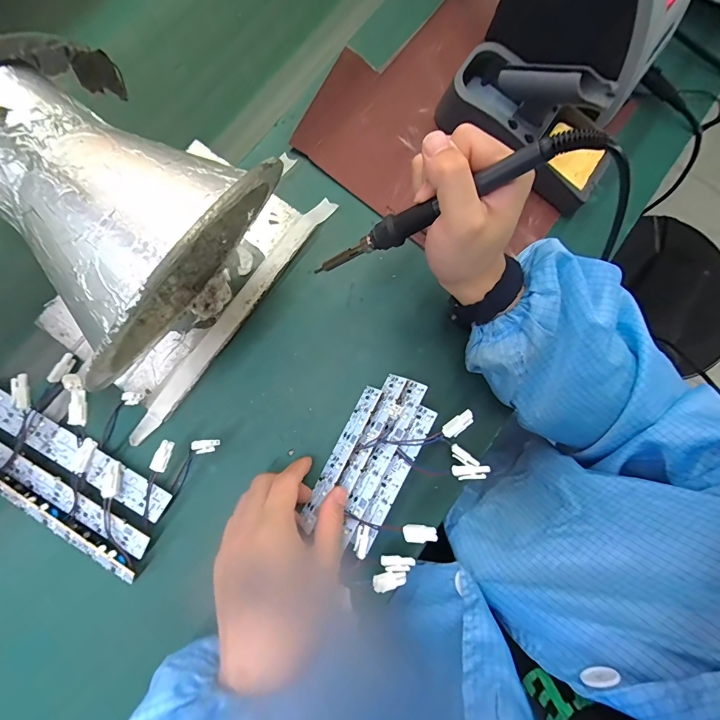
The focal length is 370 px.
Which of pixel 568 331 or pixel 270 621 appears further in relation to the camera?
pixel 568 331

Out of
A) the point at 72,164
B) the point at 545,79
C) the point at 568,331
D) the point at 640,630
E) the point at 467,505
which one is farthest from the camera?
the point at 467,505

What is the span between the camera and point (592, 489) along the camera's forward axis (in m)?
0.304

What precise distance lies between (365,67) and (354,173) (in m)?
0.115

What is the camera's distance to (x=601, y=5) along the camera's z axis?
12.52 inches

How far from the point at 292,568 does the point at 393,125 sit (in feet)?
1.309

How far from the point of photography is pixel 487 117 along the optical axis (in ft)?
1.113

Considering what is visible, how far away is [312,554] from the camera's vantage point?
0.252 m

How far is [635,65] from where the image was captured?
34.1 cm

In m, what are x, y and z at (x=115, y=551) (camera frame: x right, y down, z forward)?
(-0.190, 0.148, 0.290)

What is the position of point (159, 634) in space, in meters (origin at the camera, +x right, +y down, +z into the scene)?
(-0.185, 0.254, 0.346)

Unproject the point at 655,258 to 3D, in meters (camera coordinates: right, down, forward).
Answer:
(0.593, -0.204, 0.751)

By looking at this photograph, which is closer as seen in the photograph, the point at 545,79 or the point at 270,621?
the point at 270,621

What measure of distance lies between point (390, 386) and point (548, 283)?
14.6cm

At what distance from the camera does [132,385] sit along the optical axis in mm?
320

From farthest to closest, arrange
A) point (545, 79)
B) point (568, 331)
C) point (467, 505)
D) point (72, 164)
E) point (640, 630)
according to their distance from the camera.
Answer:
point (467, 505) → point (545, 79) → point (568, 331) → point (640, 630) → point (72, 164)

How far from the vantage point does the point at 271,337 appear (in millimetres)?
336

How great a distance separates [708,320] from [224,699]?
100.0cm

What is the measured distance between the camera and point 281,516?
0.817 feet

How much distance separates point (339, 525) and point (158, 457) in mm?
143

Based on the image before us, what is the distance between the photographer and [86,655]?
31.7 centimetres

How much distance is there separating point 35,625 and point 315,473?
0.258m

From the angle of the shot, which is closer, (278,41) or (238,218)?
(238,218)
